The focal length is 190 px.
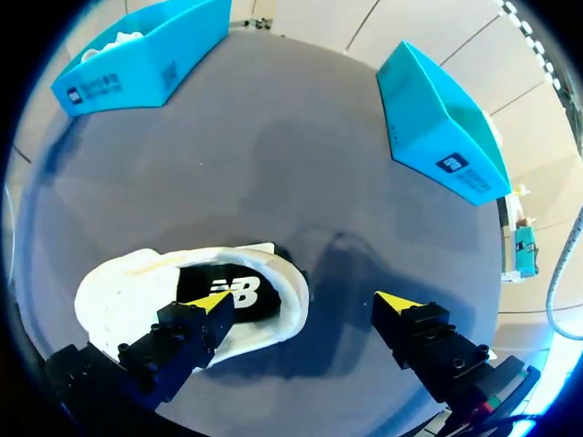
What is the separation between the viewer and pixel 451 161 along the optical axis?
0.25 meters

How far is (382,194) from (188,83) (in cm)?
39.2

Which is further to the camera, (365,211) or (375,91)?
(375,91)

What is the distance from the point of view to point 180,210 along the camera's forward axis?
20.9 centimetres

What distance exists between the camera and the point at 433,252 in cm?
28.4

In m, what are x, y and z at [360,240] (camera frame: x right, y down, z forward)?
(0.095, 0.030, 0.253)

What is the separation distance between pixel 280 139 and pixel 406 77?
0.949ft

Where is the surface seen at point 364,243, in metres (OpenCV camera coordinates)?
(0.101, 0.034, 0.253)

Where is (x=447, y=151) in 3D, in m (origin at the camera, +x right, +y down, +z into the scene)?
(0.258, -0.117, 0.233)

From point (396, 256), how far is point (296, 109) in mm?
280

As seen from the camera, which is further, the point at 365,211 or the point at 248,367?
the point at 365,211

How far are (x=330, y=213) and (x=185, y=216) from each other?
0.18 m

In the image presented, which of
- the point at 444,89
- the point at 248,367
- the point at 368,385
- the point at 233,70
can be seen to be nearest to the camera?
the point at 248,367

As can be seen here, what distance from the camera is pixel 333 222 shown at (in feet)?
0.82

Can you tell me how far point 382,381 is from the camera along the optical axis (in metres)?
0.21

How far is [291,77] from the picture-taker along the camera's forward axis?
0.30 meters

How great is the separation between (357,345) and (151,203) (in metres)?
0.34

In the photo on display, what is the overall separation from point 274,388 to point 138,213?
0.29 m

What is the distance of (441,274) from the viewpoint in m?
0.28

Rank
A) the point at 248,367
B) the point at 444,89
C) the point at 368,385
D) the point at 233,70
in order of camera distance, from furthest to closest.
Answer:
the point at 444,89 > the point at 233,70 > the point at 368,385 > the point at 248,367

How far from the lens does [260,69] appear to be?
0.29 meters

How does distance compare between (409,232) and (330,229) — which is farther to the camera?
(409,232)

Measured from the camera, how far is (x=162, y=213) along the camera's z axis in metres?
0.20
